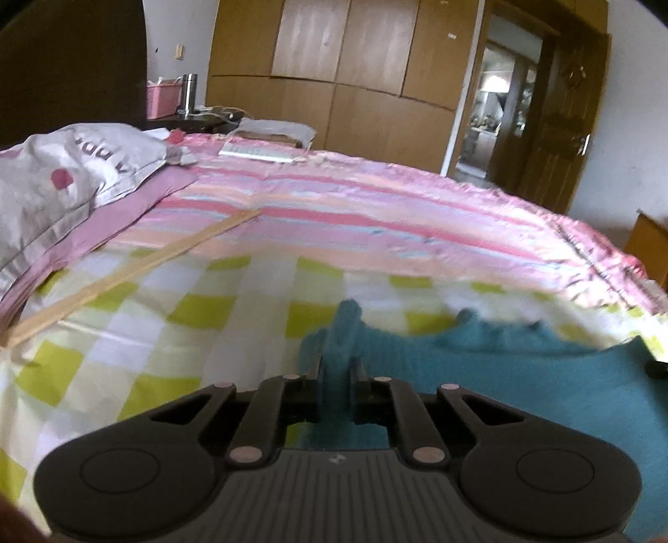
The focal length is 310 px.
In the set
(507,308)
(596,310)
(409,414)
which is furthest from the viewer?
(596,310)

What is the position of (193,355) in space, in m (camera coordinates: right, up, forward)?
(-0.107, -0.049, 0.215)

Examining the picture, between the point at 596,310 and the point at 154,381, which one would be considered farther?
the point at 596,310

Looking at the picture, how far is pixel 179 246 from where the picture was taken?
36.5cm

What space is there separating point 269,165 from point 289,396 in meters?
0.749

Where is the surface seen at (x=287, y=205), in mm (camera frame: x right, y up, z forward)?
(-86, 150, 533)

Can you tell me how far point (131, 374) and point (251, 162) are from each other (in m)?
0.670

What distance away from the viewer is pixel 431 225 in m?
0.556

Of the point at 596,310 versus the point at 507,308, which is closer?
the point at 507,308

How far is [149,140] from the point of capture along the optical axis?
465 millimetres

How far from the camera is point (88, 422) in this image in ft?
0.469

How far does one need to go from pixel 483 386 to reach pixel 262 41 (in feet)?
6.903

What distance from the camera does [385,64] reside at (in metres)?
1.554

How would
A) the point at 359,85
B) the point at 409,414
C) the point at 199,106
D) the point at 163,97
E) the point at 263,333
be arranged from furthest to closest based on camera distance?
the point at 359,85
the point at 199,106
the point at 163,97
the point at 263,333
the point at 409,414

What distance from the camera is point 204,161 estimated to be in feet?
2.207

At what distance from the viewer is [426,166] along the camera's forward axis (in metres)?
1.975

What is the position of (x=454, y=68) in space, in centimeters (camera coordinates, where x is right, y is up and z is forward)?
(78.1, 145.5, 155.5)

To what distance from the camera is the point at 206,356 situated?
217 mm

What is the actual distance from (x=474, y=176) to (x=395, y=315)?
4.542 m

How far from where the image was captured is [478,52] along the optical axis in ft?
6.005

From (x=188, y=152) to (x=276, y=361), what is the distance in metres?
0.594

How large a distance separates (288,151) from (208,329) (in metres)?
0.792
